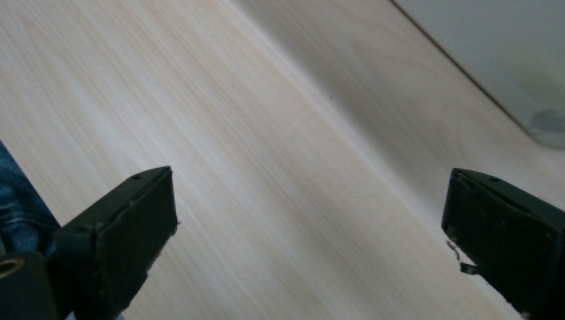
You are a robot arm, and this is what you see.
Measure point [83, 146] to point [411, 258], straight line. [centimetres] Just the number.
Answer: 23.8
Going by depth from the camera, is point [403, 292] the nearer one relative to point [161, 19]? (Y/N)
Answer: Y
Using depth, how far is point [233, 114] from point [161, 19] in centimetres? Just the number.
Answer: 9.4
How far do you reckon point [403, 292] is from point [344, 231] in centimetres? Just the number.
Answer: 5.2
